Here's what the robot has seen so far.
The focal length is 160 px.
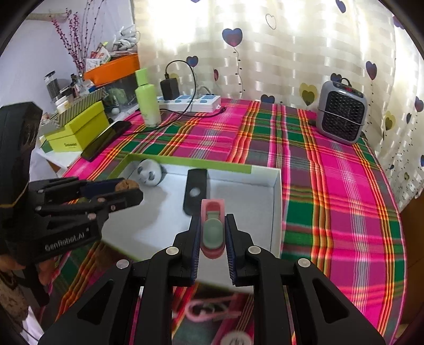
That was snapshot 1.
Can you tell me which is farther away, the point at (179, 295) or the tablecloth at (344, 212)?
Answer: The tablecloth at (344, 212), it's more distant.
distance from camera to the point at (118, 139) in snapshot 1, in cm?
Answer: That's 36.5 centimeters.
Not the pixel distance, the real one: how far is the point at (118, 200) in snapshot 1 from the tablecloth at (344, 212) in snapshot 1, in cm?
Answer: 28.1 centimeters
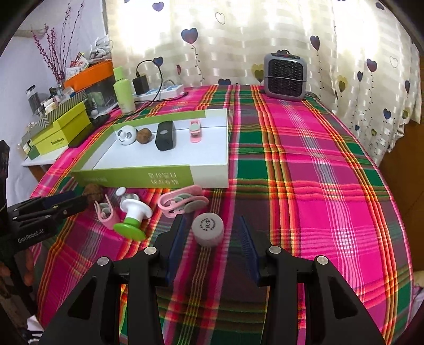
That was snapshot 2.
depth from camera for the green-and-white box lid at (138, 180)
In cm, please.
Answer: Around 18.3 centimeters.
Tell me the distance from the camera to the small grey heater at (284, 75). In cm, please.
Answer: Somewhere near 32.7 centimeters.
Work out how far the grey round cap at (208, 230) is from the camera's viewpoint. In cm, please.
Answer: It's 12.9 centimeters away.
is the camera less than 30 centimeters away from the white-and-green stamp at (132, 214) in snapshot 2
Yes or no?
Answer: yes
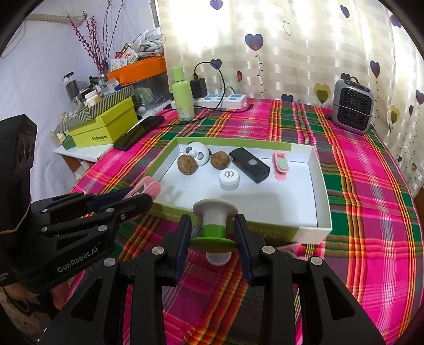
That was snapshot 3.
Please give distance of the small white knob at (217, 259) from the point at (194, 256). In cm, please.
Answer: They're about 3.2 centimeters apart.
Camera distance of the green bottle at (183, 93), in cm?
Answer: Looks like 37.7 centimeters.
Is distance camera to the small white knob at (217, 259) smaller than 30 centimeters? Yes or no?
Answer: yes
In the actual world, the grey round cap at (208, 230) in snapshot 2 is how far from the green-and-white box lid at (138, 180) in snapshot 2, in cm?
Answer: Best guess: 10.8 centimeters.
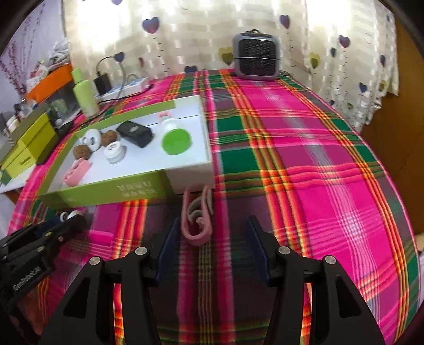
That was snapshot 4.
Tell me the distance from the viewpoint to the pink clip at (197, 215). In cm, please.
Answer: 13.3 centimeters.
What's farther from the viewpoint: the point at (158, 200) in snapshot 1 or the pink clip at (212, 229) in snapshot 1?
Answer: The point at (158, 200) in snapshot 1 is deeper.
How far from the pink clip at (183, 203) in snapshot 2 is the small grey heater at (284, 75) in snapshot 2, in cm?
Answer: My estimate is 39.9 centimeters.
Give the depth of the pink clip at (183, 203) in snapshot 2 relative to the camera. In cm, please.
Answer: The pink clip at (183, 203) in snapshot 2 sits about 15.4 centimeters away.
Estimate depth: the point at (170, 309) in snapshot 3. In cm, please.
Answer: Roughly 12.2 centimeters.
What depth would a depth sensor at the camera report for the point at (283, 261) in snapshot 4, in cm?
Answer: The depth is 6.7 centimeters.
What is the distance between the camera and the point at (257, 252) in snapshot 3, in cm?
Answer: Approximately 7.5 centimeters.
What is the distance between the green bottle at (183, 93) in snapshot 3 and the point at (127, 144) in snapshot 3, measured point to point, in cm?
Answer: approx 19.5 centimeters
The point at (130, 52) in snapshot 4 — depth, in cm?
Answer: Approximately 41.1 centimeters.
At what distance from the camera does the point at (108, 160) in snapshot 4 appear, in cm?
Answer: Looks like 18.7 centimeters.
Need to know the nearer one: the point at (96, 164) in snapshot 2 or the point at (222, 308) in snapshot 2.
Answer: The point at (222, 308) in snapshot 2 is closer to the camera.
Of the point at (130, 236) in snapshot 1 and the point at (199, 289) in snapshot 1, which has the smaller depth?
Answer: Pretty sure it's the point at (199, 289) in snapshot 1.
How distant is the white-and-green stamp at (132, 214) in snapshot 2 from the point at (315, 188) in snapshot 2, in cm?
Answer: Roughly 20.0 centimeters in a straight line.
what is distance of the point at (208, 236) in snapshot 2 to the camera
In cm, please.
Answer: Depth: 12.5 centimeters.
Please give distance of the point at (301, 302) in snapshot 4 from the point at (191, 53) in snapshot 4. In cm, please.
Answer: Somewhere around 62.2 centimeters.
